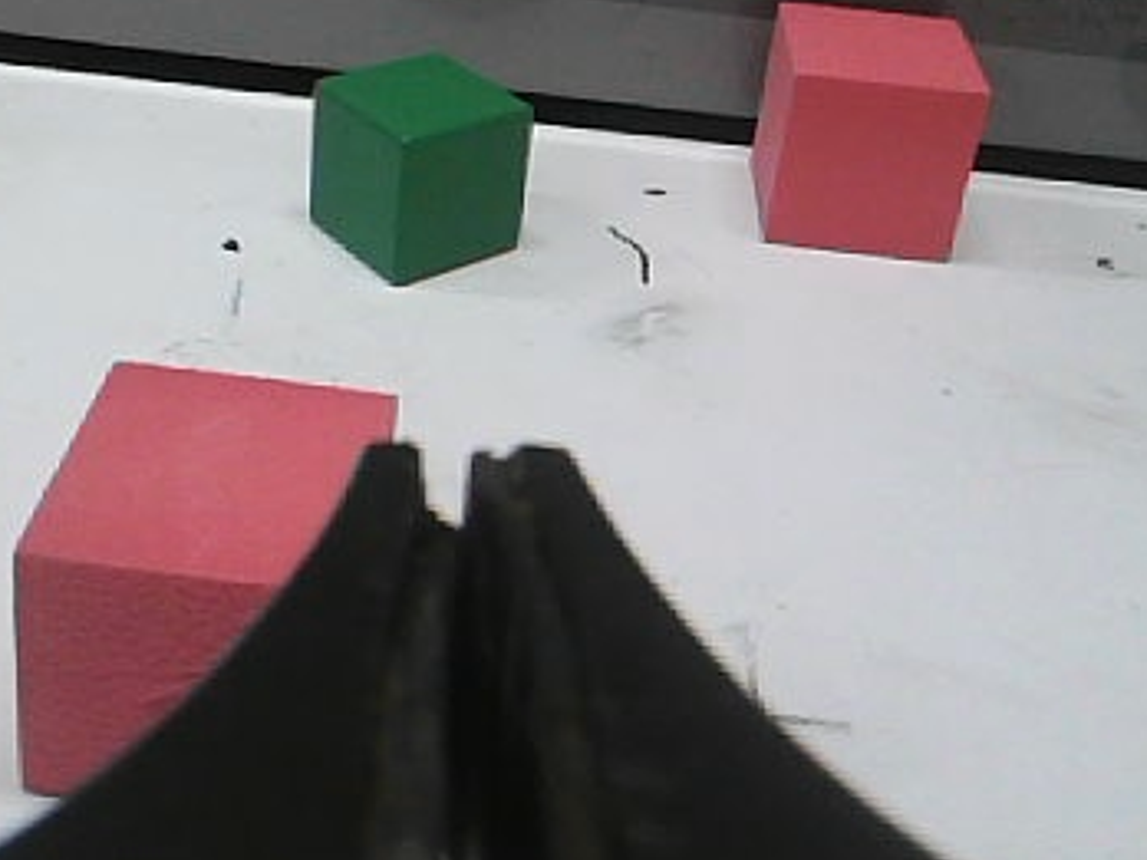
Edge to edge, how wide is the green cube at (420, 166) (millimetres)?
67 millimetres.
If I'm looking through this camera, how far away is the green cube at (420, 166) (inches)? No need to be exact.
18 inches.
